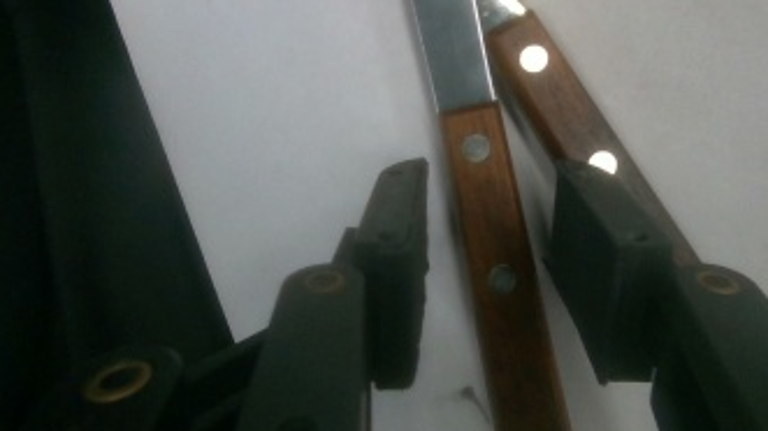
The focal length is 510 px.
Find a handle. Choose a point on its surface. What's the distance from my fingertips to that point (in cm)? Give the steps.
Where the fingertips would meet: at (487, 194), depth ≈ 11.2 cm
Handle: at (513, 337), depth ≈ 10.7 cm
Forward = object depth - fingertip depth = 10.7 - 11.2 = -0.5 cm
Right of the fingertips ≈ 0.5 cm
Down from the fingertips ≈ 3.0 cm
Distance = sqrt(forward^2 + right^2 + down^2) = sqrt((-0.5)^2 + 0.5^2 + 3.0^2) = 3.1 cm
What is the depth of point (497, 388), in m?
0.107
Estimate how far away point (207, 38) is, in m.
0.121
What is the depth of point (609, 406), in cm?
11.2
